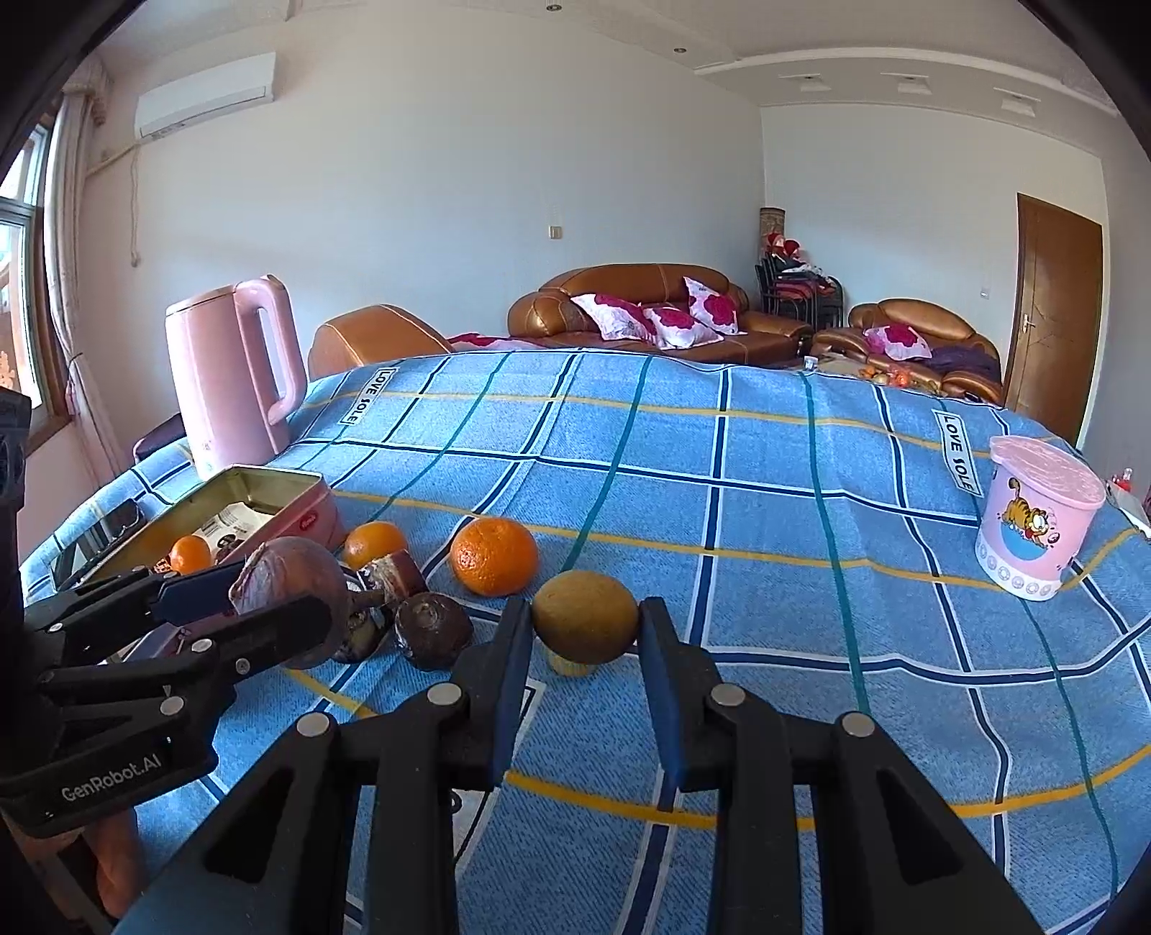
width of the orange at (493, 557) in scene: 4.7 cm.
larger camera distance the pink kettle or the orange at (493, 557): The pink kettle.
